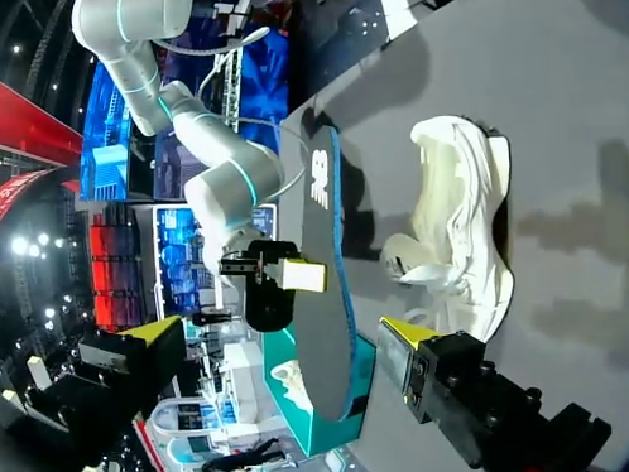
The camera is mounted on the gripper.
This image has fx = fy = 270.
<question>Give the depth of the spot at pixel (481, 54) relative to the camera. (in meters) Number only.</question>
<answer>0.250</answer>
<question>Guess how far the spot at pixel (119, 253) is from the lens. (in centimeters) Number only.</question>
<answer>427.0</answer>
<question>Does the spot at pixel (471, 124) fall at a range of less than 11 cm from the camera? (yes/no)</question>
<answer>No.</answer>
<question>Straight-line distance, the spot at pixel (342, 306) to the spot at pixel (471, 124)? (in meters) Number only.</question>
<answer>0.240</answer>
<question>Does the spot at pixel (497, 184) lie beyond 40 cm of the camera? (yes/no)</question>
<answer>No.</answer>
